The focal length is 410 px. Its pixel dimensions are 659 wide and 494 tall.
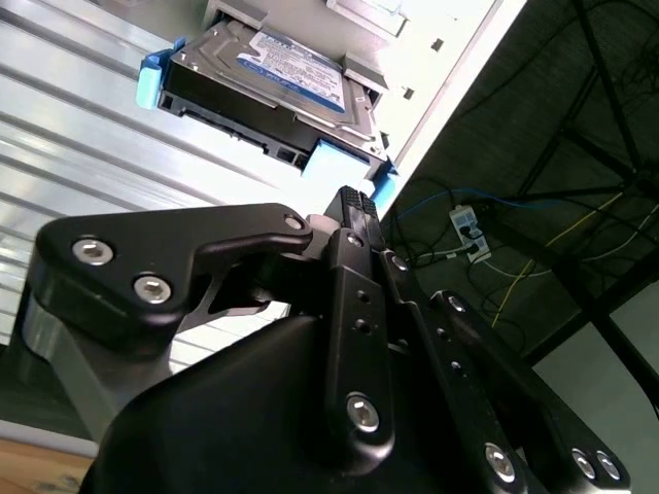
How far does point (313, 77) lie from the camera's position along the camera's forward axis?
23.1cm

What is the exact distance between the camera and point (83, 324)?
0.07 metres

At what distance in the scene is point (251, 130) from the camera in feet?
0.58

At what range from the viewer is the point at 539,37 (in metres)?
1.04

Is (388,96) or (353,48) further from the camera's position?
(388,96)

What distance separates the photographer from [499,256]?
1.43 m

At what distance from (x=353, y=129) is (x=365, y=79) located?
0.09 metres

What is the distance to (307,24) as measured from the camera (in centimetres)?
28.3

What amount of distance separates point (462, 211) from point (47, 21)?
1210 millimetres

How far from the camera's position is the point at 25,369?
8.0 cm

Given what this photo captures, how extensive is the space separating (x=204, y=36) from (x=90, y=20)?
154 millimetres

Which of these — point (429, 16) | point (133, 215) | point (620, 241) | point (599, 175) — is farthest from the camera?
point (620, 241)

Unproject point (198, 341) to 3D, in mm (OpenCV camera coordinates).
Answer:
(-155, 115, 483)

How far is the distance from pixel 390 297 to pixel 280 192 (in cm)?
27.3

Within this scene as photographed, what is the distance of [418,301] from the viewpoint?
0.371ft

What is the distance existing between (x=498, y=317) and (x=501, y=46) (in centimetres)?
100.1

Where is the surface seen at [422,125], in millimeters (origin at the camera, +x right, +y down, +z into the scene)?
(78, -99, 336)

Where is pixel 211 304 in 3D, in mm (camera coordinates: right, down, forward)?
(-29, 15, 102)

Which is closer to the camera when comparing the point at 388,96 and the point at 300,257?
the point at 300,257

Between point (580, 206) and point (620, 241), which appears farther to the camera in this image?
point (620, 241)

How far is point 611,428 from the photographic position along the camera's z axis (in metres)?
1.42

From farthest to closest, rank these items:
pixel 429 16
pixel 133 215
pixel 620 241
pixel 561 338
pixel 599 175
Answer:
pixel 561 338 → pixel 620 241 → pixel 599 175 → pixel 429 16 → pixel 133 215

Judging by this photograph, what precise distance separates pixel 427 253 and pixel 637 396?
85.3 cm
